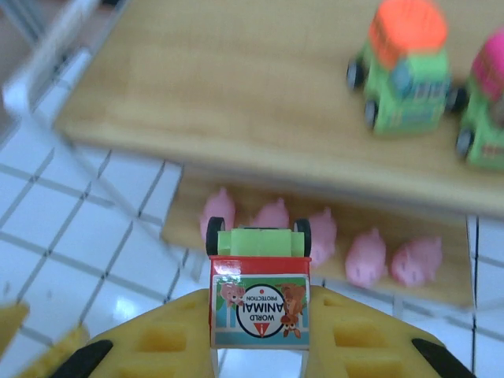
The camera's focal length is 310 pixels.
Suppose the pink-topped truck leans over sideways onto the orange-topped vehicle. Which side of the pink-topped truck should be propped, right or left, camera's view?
Left
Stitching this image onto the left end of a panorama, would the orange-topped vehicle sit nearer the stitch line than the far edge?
Yes
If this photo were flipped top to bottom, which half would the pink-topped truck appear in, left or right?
Right
